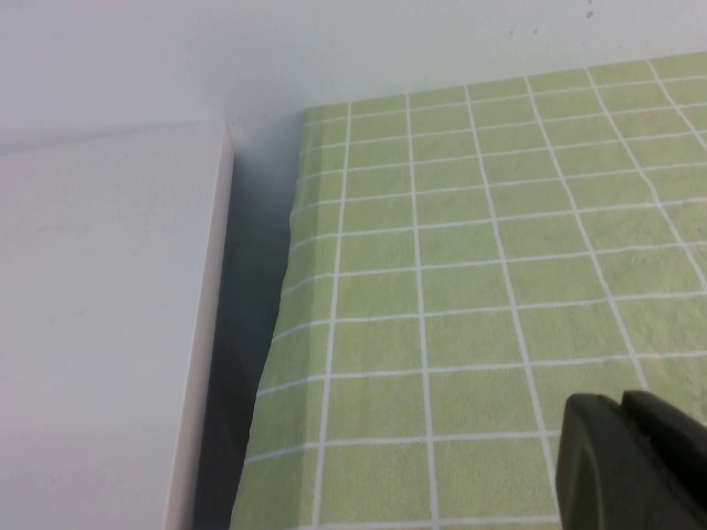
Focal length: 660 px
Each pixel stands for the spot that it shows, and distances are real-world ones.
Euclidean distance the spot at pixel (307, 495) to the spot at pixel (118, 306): 189 millimeters
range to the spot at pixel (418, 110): 563 millimeters
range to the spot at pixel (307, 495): 289 millimeters
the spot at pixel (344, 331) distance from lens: 368 millimeters
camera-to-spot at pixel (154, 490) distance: 304 millimeters
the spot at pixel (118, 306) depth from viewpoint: 411 millimeters
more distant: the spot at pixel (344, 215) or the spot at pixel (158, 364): the spot at pixel (344, 215)
